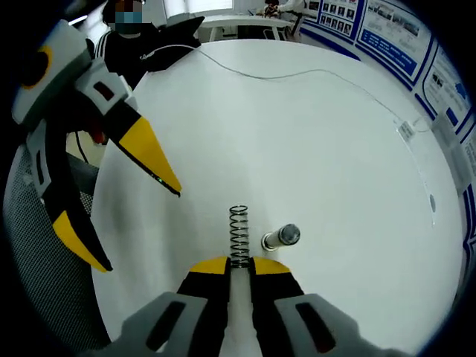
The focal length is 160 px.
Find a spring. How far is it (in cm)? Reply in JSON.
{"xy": [239, 212], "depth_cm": 13.6}
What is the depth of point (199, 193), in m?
0.149
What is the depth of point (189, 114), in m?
0.199
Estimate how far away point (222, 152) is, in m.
0.169
